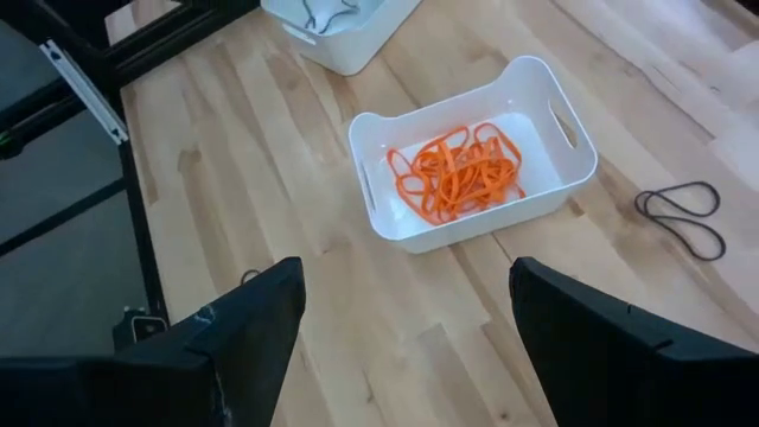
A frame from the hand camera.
If I'm the end effector, what's the offset to the white basket at (520, 102) from my fingertips?
Right 14.0 centimetres; up 2.1 centimetres; forward 32.9 centimetres
